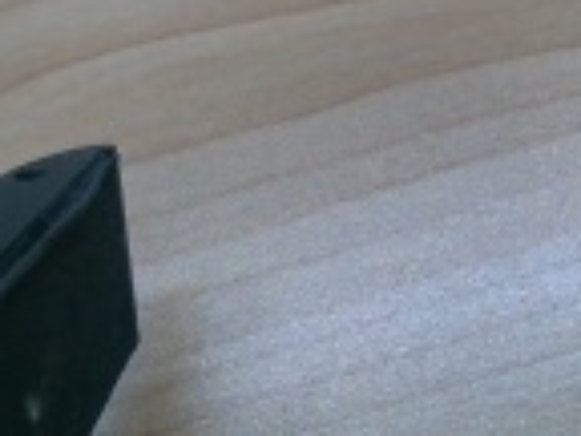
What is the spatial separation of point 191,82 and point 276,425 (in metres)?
0.053

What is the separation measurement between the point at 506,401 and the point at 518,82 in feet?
0.159

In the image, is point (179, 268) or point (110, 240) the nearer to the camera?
point (110, 240)

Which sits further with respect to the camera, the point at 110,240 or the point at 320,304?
the point at 320,304

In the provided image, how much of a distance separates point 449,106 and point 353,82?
0.015m

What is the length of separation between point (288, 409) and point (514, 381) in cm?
3.0

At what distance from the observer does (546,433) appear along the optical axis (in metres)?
0.111

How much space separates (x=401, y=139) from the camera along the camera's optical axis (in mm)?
129

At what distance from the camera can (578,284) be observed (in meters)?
0.118

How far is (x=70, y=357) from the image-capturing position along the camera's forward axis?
0.283 feet

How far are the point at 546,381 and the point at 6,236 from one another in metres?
0.070

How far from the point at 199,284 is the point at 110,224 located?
1.20 inches

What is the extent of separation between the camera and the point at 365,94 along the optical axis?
0.433 feet

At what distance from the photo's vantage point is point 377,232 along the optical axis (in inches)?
4.86

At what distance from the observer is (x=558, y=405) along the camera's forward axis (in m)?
0.112

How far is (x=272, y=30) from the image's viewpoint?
138mm

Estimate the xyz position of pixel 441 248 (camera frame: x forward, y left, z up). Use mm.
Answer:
(122, -22, -4)

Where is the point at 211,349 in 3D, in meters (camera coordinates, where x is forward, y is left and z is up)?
(0.119, 0.010, -0.017)

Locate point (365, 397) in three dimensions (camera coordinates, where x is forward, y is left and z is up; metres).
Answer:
(0.115, -0.010, -0.024)

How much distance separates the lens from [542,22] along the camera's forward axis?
13.4 cm
